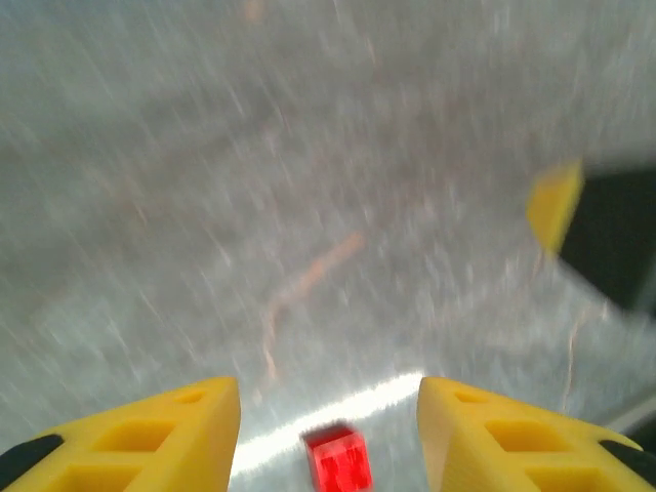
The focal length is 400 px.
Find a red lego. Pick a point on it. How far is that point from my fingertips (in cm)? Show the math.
Where the fingertips would meet: pixel (328, 396), depth ≈ 9.4 cm
Red lego: pixel (335, 448), depth ≈ 23.4 cm
Ahead = object depth - fingertip depth = 23.4 - 9.4 = 14.0 cm
Right of the fingertips ≈ 0.6 cm
Down from the fingertips ≈ 8.3 cm
Straight-line distance = sqrt(ahead^2 + right^2 + down^2) = sqrt(14.0^2 + 0.6^2 + 8.3^2) = 16.3 cm
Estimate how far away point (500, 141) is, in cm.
31.9
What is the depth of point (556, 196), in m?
0.16
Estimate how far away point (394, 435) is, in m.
0.27
